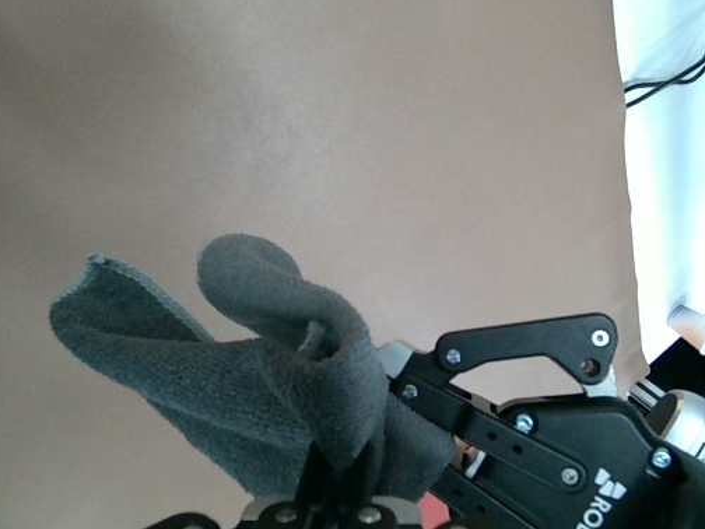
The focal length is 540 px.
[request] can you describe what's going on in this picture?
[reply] a black robotic gripper is holding a crumpled grey fabric item over a plain beige surface. at the right edge there's a bright pale area with a couple of dark cables running across it.
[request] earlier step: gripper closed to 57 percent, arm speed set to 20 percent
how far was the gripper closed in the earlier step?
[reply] 57 percent
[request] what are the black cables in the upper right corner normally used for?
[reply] carrying power or data
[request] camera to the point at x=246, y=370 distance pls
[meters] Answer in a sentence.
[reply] The point at x=246, y=370 is at a depth of 0.153 m.
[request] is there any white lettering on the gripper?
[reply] yes, there's some white lettering on its black body.
